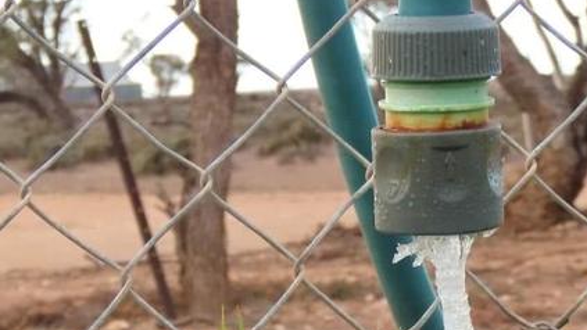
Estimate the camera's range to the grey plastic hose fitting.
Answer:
0.678 metres
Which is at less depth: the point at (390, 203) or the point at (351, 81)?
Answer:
the point at (390, 203)
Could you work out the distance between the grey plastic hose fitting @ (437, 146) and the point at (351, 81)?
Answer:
0.235 metres
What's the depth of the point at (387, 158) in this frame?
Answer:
0.684 metres
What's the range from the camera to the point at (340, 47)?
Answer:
0.899 metres
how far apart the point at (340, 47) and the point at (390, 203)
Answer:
0.231 metres
